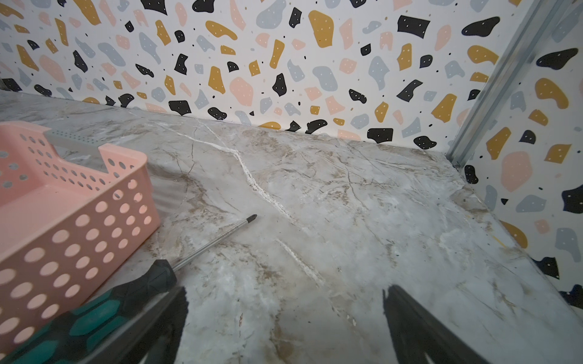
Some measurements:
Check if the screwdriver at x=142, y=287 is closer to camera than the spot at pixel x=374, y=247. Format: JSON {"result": true}
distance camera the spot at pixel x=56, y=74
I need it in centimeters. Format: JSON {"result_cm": 53}
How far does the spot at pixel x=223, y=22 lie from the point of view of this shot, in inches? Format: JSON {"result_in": 16}
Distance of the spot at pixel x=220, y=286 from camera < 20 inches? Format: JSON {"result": true}
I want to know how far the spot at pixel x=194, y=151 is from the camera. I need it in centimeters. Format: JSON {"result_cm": 37}
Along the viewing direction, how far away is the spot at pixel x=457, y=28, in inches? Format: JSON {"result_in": 14}
